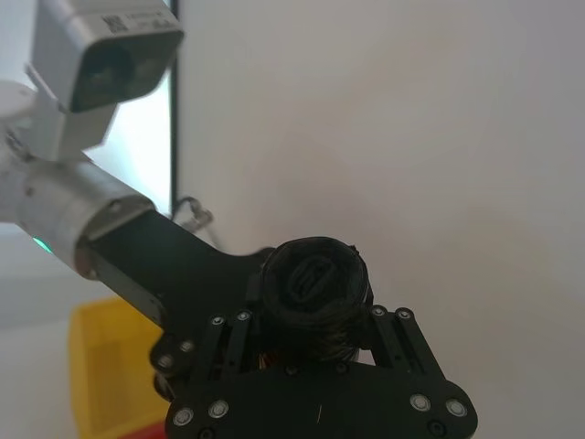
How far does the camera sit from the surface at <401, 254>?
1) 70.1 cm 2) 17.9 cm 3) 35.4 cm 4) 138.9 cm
3)
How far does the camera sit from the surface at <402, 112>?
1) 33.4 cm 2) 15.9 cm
1)
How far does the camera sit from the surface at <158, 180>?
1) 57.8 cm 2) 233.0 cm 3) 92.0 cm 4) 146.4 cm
3)
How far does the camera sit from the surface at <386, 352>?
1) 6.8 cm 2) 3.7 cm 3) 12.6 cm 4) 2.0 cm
3)
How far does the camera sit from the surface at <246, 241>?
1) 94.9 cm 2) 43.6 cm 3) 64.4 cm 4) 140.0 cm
3)
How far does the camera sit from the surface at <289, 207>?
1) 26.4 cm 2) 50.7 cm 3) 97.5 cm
2)
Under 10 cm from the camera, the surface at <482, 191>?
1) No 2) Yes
1)
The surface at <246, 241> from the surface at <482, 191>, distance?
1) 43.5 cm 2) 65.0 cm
1)
